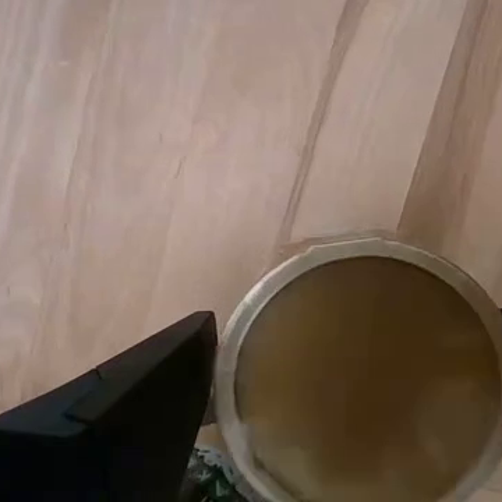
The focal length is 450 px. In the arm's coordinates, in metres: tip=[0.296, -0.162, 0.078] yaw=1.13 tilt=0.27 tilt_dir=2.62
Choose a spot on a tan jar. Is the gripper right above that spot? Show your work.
Tan jar: at (363, 405)
Where the gripper would land: (344, 334)
Gap right in the image ≈ 0.003 m
Gap up in the image ≈ -0.011 m
Image right, in the arm's axes = (cos(yaw), sin(yaw)) = (cos(1.13), sin(1.13)) = (0.427, 0.904)
Image up, in the arm's axes = (-sin(yaw), cos(yaw)) = (-0.904, 0.427)
Move = gap right * image right + gap up * image up = 0.003 * (0.427, 0.904) + (-0.011) * (-0.904, 0.427) = (0.011, -0.002) m
Target = tip + move = (0.296, -0.162) + (0.011, -0.002) = (0.307, -0.164) m
Distance to move = sqrt(0.011^2 + (-0.002)^2) = 0.011 m
Lined up (within 0.02 m)? 0.011 < 0.02, so yes
